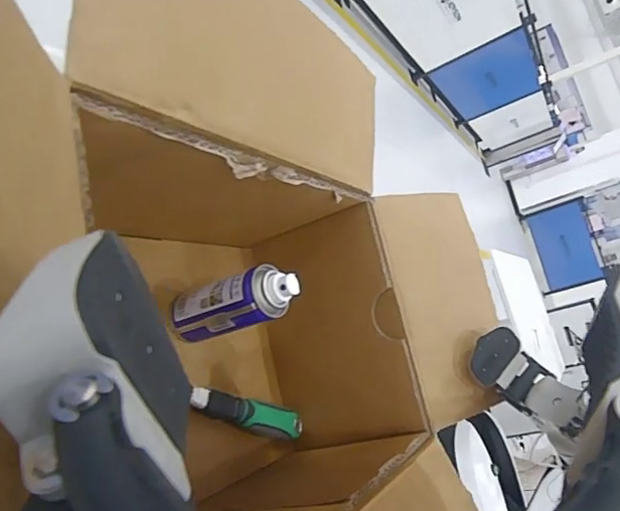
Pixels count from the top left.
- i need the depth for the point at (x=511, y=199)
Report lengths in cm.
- approx. 677.6 cm
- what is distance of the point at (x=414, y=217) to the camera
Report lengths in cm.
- approx. 49.5 cm
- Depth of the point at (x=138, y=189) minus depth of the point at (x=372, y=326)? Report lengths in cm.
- approx. -11.9 cm
